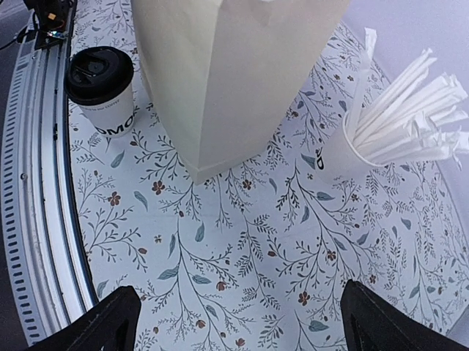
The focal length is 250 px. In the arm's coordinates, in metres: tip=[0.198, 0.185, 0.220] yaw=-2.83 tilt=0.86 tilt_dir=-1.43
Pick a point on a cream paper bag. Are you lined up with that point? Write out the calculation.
Cream paper bag: pixel (227, 63)
Going straight down, the gripper lands at: (207, 283)
Error right in the image ≈ -0.003 m
Error up in the image ≈ 0.130 m
Image right, in the arm's axes = (cos(yaw), sin(yaw)) = (cos(-2.83), sin(-2.83)) = (-0.952, -0.307)
Image up, in the arm's axes = (-sin(yaw), cos(yaw)) = (0.307, -0.952)
Move = error right * image right + error up * image up = -0.003 * (-0.952, -0.307) + 0.130 * (0.307, -0.952) = (0.043, -0.123) m
Goal = tip + move = (0.198, 0.185) + (0.043, -0.123) = (0.241, 0.062) m
Distance to move = sqrt(0.043^2 + (-0.123)^2) = 0.130 m
Lined up (within 0.02 m)? 0.130 >= 0.02, so no
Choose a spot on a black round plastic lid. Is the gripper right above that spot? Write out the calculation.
Black round plastic lid: pixel (100, 72)
Going straight down, the gripper lands at: (207, 283)
Error right in the image ≈ -0.135 m
Error up in the image ≈ 0.213 m
Image right, in the arm's axes = (cos(yaw), sin(yaw)) = (cos(-2.83), sin(-2.83)) = (-0.952, -0.307)
Image up, in the arm's axes = (-sin(yaw), cos(yaw)) = (0.307, -0.952)
Move = error right * image right + error up * image up = -0.135 * (-0.952, -0.307) + 0.213 * (0.307, -0.952) = (0.194, -0.161) m
Goal = tip + move = (0.198, 0.185) + (0.194, -0.161) = (0.392, 0.024) m
Distance to move = sqrt(0.194^2 + (-0.161)^2) = 0.252 m
Lined up (within 0.02 m)? 0.252 >= 0.02, so no
